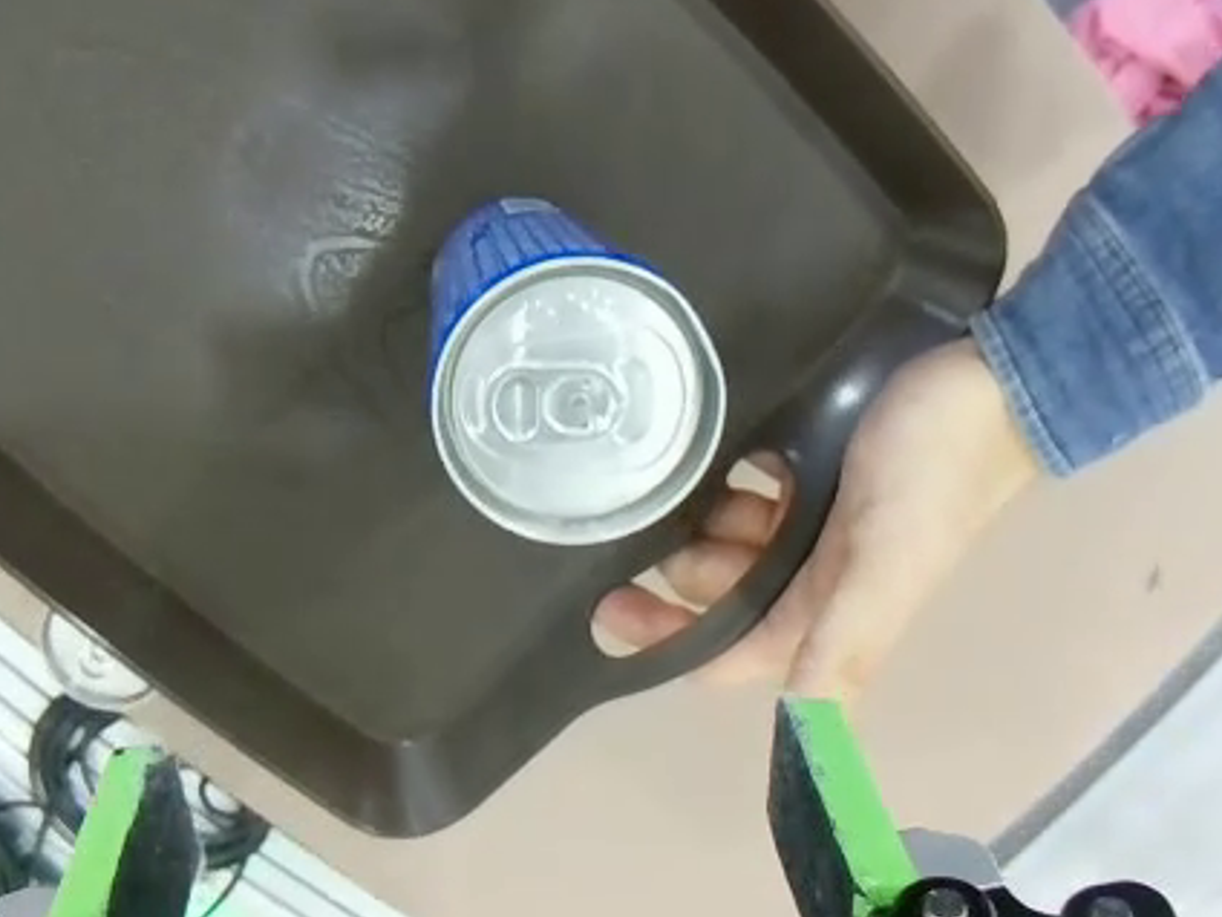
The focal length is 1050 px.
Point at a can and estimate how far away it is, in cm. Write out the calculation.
Location: (574, 367)
Opposite edges: (430, 371), (721, 371)
Apparent size = 721 − 430 = 291 px
Real size ≈ 5.1 cm
Distance from the camera = focal length × real size / apparent size = 1050 × 5.1 / 291 = 18.4 cm
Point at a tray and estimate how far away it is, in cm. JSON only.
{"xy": [76, 134], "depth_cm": 28.3}
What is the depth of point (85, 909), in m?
0.096
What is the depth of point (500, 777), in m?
0.346
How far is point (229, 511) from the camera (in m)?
0.335
